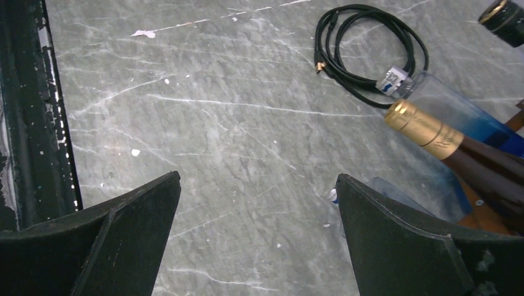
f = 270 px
**Would a 10 cm advance of the TCP along its approach vector fall short of the wine bottle seen at column 488, row 168?**
No

